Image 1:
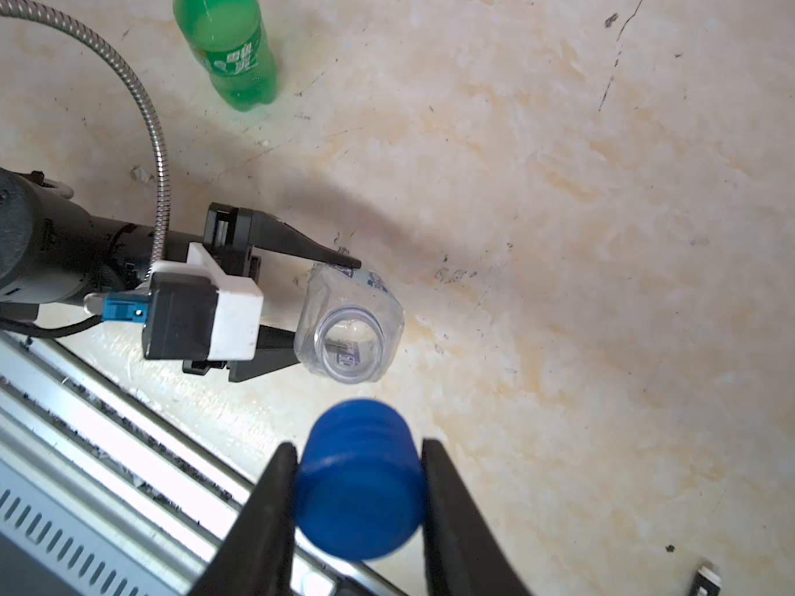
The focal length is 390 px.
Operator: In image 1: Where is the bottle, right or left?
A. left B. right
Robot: A.
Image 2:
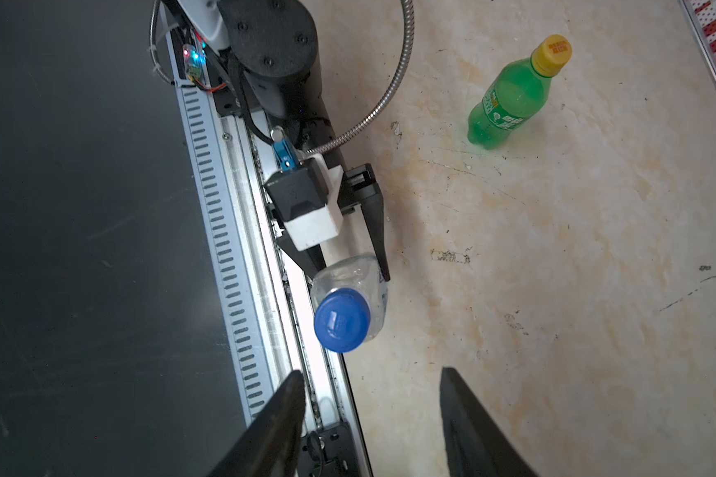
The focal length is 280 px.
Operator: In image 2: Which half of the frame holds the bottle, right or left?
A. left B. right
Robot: B.
